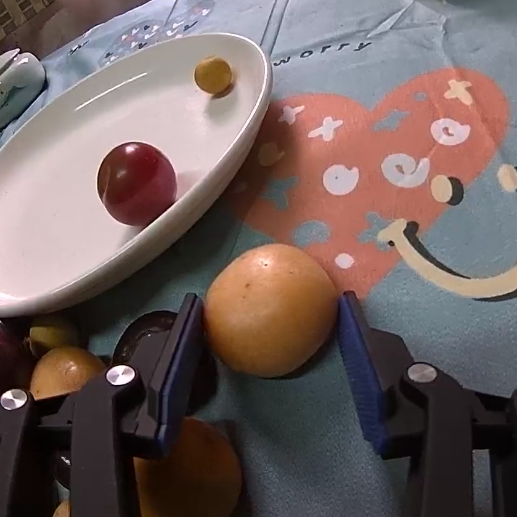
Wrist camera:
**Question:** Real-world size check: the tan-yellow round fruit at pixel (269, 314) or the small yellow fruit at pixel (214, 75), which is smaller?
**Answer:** the small yellow fruit

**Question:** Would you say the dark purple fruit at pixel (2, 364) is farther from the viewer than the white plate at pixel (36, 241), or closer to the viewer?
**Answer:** closer

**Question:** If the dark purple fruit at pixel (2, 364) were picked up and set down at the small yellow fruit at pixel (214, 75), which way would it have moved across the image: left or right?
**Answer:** right

